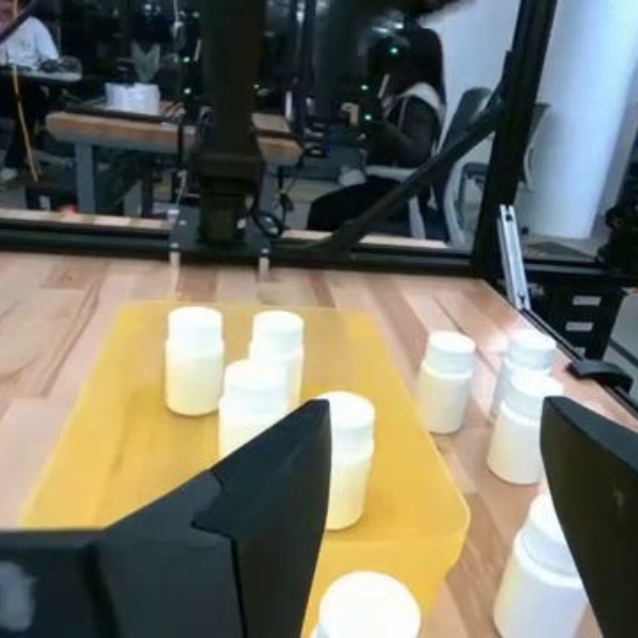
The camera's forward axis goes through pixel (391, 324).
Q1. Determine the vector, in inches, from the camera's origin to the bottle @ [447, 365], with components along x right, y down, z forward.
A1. (1.6, 1.2, 16.5)

